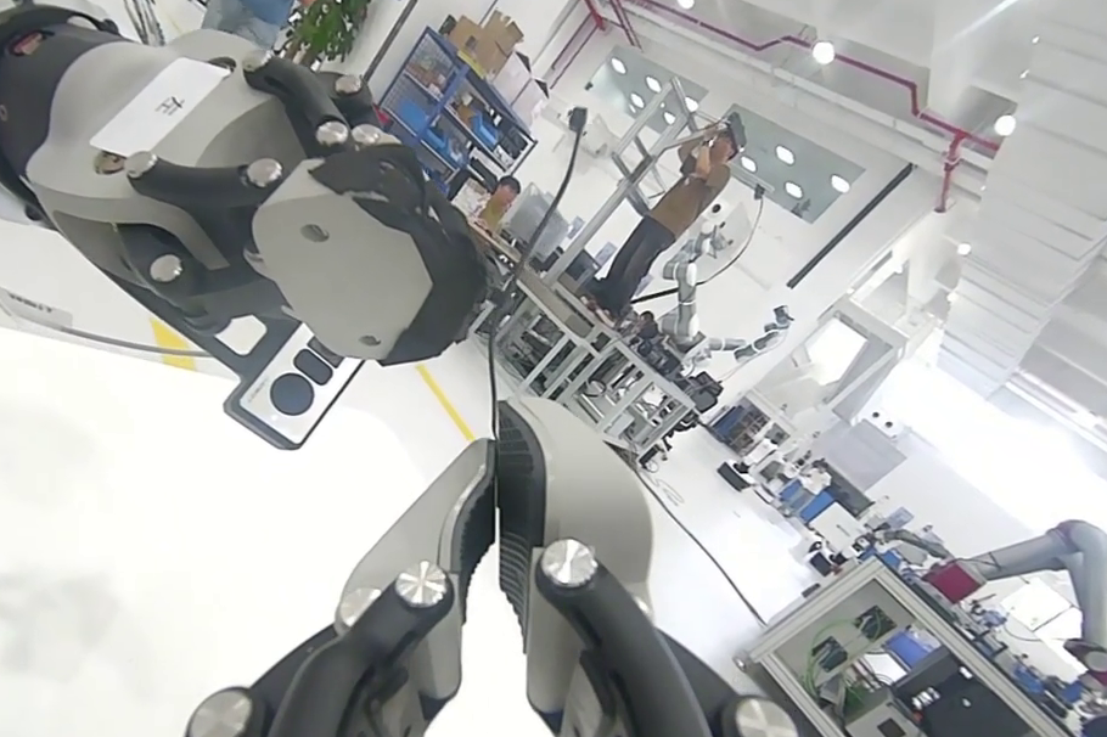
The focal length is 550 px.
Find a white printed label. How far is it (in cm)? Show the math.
Position in the image: (179, 89)
Endpoints: (112, 152), (206, 63)
Apparent span = √((206 − 112)² + (152 − 63)²) = 129 px
Real span ≈ 3.7 cm
Depth = focal length × real span ÷ apparent span = 550 × 3.7 ÷ 129 = 15.8 cm
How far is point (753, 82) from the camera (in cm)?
625.3
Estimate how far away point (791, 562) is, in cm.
518.0
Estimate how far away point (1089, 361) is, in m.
5.18
